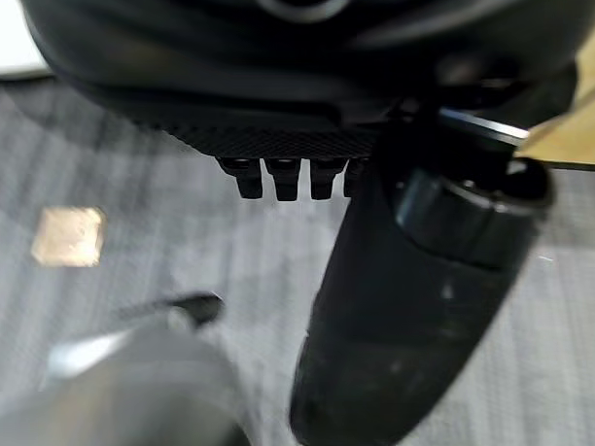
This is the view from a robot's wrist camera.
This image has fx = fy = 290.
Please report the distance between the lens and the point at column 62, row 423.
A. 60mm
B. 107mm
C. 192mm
B
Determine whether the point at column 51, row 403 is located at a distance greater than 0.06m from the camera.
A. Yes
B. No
A
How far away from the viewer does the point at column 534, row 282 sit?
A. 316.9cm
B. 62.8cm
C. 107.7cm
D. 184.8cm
B
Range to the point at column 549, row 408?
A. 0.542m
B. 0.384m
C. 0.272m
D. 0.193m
A
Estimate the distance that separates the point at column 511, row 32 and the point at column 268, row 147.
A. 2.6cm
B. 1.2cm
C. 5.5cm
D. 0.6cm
C
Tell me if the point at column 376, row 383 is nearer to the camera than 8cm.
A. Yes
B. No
A
